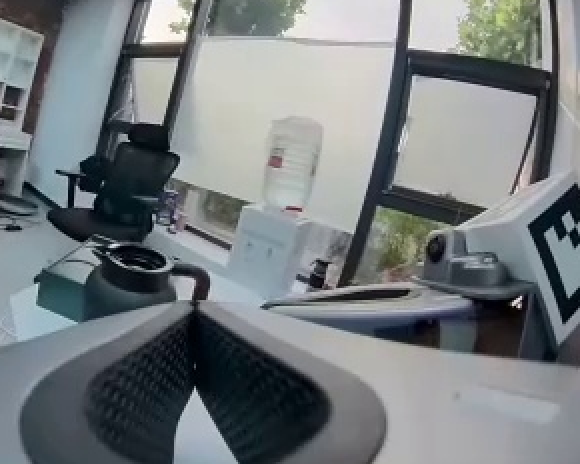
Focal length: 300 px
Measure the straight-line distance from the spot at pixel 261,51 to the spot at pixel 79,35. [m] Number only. 2.15
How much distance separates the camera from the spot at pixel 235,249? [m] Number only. 1.55
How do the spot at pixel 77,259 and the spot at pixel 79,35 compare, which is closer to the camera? spot at pixel 77,259
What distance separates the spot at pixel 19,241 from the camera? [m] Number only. 1.67
